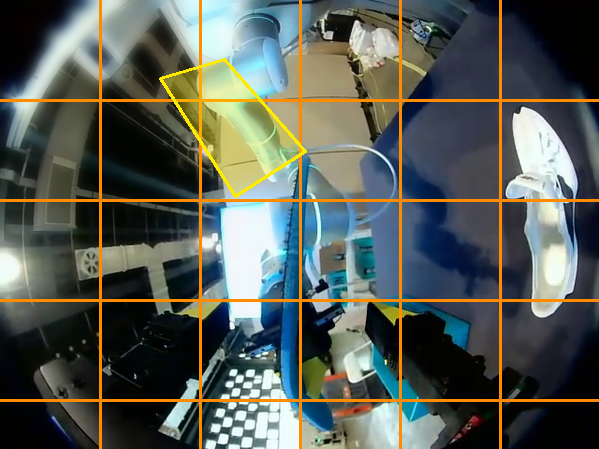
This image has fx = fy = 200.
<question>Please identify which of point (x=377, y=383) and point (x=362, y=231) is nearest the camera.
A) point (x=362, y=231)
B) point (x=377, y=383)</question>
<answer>A</answer>
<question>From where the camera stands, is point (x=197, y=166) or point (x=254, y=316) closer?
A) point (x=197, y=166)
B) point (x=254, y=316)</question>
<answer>B</answer>
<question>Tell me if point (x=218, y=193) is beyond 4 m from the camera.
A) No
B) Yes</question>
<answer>B</answer>
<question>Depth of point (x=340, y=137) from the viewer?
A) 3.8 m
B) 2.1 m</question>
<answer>B</answer>
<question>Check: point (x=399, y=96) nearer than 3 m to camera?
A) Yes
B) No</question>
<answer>A</answer>
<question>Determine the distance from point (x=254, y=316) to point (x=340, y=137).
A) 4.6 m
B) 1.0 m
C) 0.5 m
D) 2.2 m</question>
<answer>D</answer>
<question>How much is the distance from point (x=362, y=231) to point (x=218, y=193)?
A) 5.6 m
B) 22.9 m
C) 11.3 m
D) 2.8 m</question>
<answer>A</answer>
